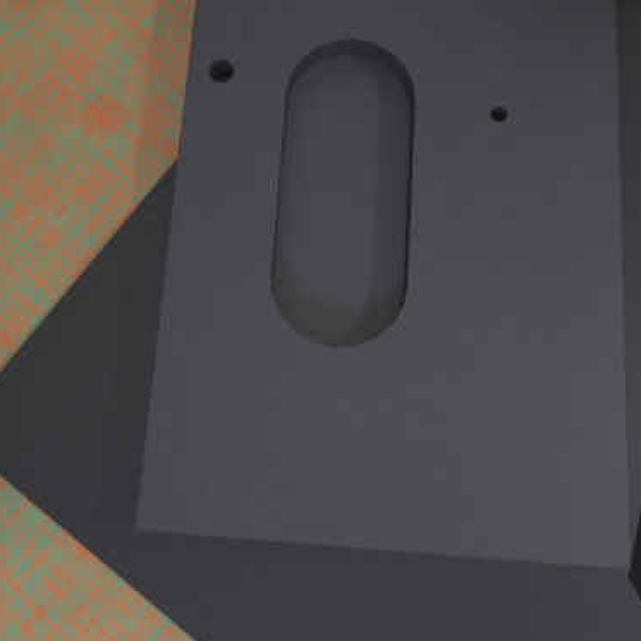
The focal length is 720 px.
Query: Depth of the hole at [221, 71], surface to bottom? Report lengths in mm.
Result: approximately 13 mm
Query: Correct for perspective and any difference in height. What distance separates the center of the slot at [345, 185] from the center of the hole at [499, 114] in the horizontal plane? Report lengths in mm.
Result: approximately 58 mm
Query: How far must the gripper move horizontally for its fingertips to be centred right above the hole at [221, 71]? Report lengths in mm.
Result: approximately 140 mm
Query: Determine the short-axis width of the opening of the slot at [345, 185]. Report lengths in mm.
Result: approximately 44 mm
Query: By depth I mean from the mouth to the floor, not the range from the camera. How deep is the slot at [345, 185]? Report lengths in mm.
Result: approximately 11 mm
